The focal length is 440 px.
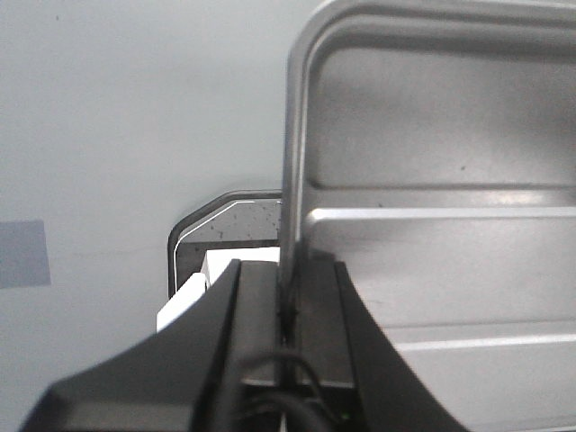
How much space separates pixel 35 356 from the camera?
973mm

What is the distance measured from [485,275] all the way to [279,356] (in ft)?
0.332

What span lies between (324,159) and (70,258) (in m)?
0.923

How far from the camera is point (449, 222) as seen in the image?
149mm

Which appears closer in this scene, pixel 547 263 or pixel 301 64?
pixel 301 64

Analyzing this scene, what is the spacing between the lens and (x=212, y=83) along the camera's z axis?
0.888m

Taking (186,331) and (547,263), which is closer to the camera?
(186,331)

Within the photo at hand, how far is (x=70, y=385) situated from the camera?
62mm

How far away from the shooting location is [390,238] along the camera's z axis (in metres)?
0.145

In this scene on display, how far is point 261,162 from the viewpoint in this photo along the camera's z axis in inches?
39.88

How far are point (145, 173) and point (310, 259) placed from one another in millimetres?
832

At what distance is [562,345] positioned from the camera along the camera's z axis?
178 mm

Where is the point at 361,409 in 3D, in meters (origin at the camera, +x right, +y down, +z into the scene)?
(0.013, 0.033, 0.068)

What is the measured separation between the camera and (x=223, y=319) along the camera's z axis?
0.092 metres

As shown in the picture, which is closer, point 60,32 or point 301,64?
point 301,64

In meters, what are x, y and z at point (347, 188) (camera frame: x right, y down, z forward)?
(0.023, -0.003, 0.141)

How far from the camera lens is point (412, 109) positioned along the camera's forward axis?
0.137 meters

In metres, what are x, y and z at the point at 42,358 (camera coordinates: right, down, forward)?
(-0.507, 0.352, 0.965)

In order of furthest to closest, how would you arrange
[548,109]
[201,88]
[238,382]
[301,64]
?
[201,88], [548,109], [301,64], [238,382]

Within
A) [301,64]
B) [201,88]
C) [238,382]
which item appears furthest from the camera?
[201,88]

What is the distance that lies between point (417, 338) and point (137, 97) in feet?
2.712

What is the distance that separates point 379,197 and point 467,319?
0.208 ft
